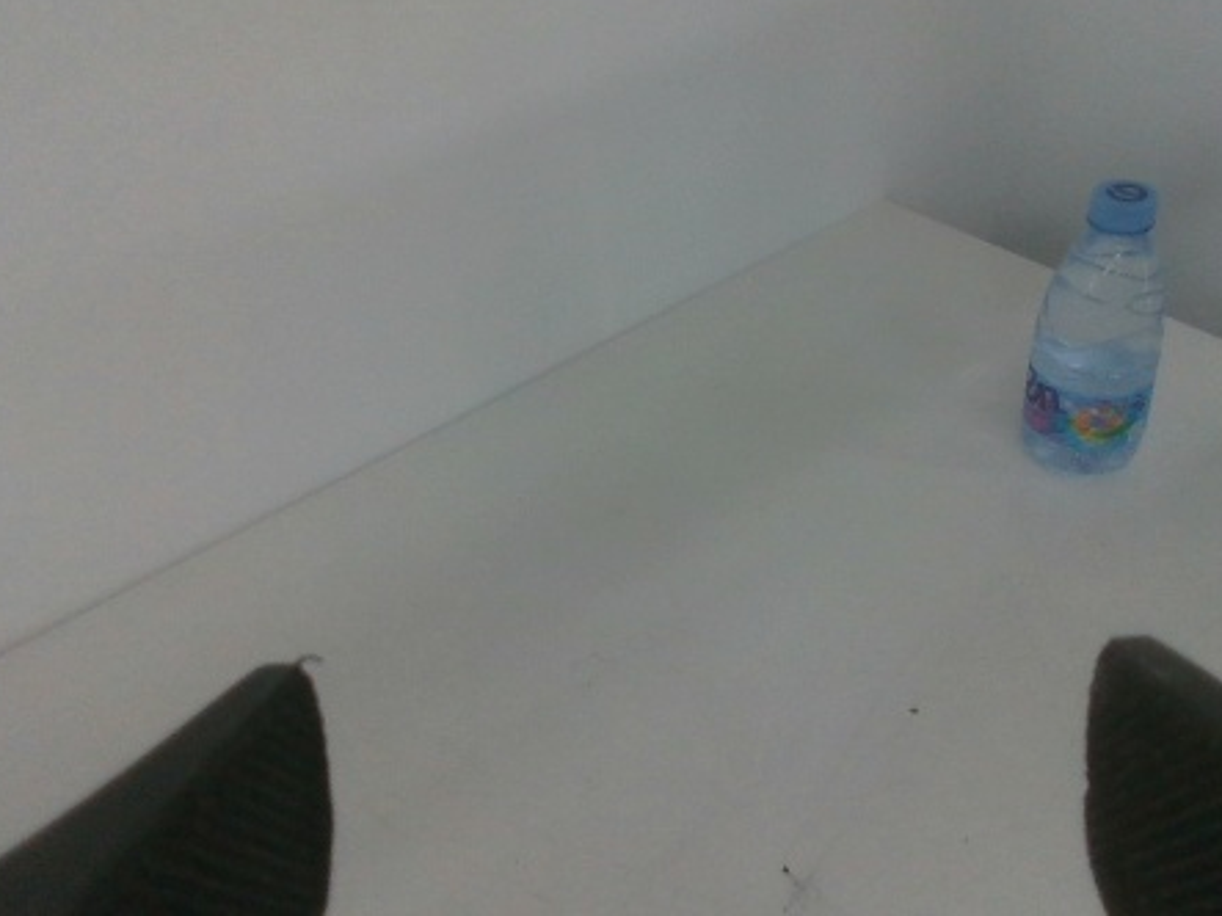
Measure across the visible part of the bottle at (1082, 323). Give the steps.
True size ≈ 6.4 cm
Opposite edges: (1037, 316), (1162, 337)
Apparent size = √((1162 − 1037)² + (337 − 316)²) = 127 px
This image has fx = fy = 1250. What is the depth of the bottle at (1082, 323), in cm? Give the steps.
Distance = focal length × true size ÷ apparent size = 1250 × 6.4 ÷ 127 = 63.0 cm
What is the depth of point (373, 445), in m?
0.760
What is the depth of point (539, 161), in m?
0.741
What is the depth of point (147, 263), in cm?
60.7
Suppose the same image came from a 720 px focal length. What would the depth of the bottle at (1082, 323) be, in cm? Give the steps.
Distance = focal length × true size ÷ apparent size = 720 × 6.4 ÷ 127 = 36.3 cm
